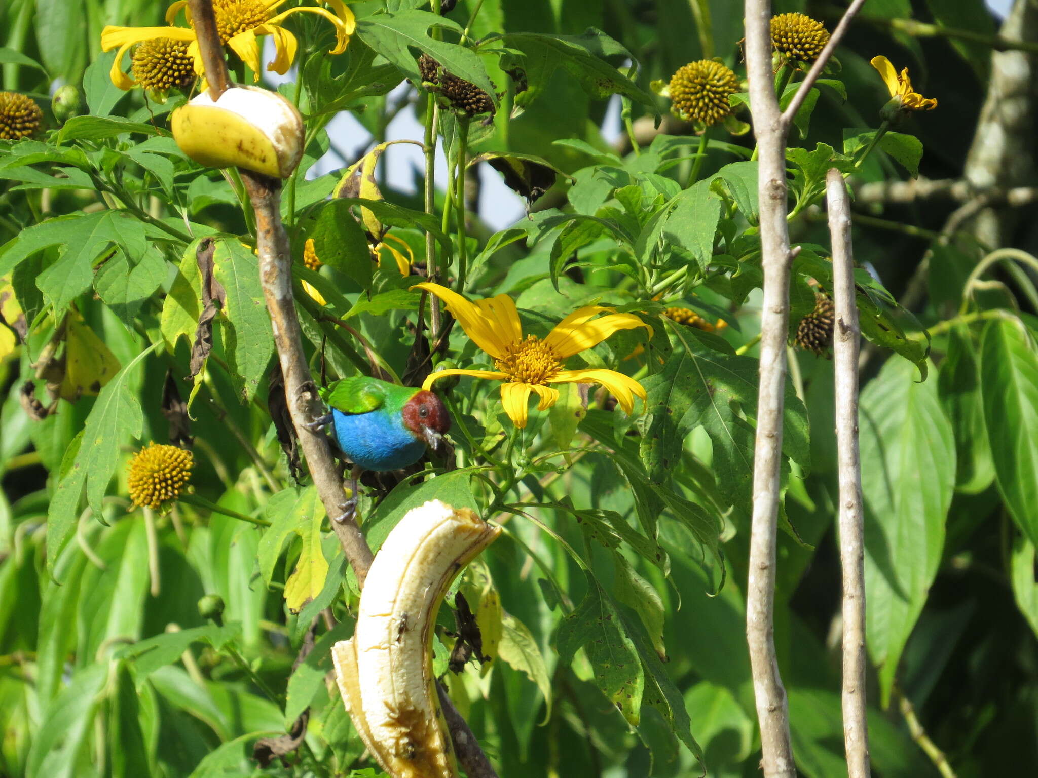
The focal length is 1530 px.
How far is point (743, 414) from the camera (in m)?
0.718
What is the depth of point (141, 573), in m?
1.061
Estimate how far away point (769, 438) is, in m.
0.514
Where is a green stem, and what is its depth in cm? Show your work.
Location: (461, 201)
Endpoints: (461, 293), (463, 118)
Size in pixels = √((463 - 461)² + (293 - 118)²) = 175 px
Actual size ≈ 8.2 cm
Depth = focal length × actual size / size in pixels = 1530 × 8.2 / 175 = 71.7 cm
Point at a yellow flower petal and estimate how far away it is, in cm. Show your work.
Location: (474, 319)
Endpoints: (416, 283), (509, 344)
Size in pixels = √((509 - 416)² + (344 - 283)²) = 111 px
Actual size ≈ 5.0 cm
Depth = focal length × actual size / size in pixels = 1530 × 5.0 / 111 = 68.9 cm
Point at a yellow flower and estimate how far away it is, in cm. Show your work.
Location: (536, 352)
Endpoints: (412, 287), (644, 391)
Size in pixels = √((644 - 412)² + (391 - 287)²) = 254 px
Actual size ≈ 11.6 cm
Depth = focal length × actual size / size in pixels = 1530 × 11.6 / 254 = 69.9 cm
